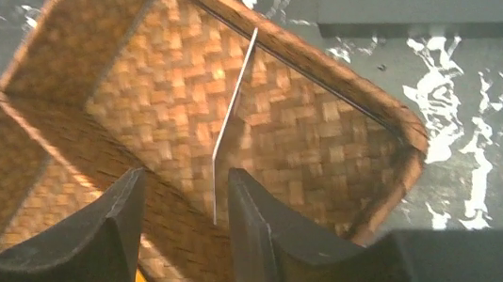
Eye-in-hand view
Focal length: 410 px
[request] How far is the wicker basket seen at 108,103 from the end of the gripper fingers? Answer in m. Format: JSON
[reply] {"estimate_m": 0.151}
